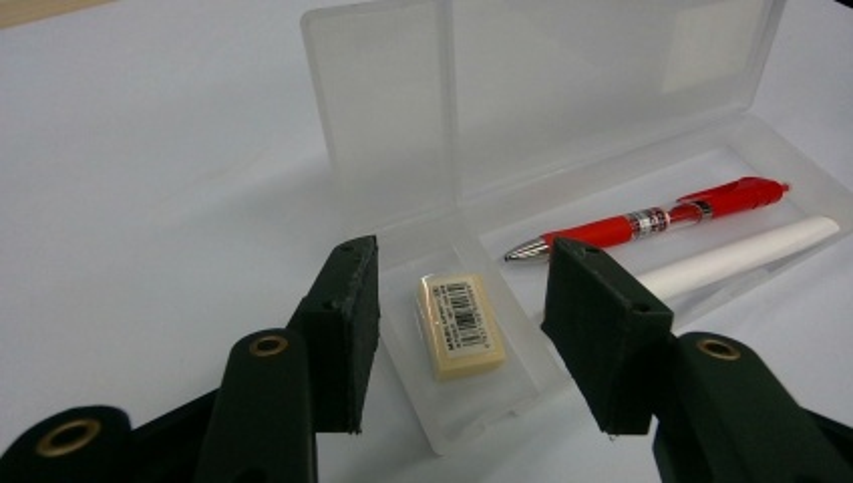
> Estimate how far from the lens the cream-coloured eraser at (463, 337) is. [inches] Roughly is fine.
about 6 inches
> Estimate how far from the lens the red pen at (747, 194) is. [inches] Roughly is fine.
about 8 inches
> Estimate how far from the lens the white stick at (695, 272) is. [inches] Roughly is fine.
about 7 inches
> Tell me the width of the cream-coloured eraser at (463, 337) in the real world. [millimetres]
about 24 millimetres
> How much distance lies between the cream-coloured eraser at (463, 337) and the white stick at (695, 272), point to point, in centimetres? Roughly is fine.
about 10 centimetres
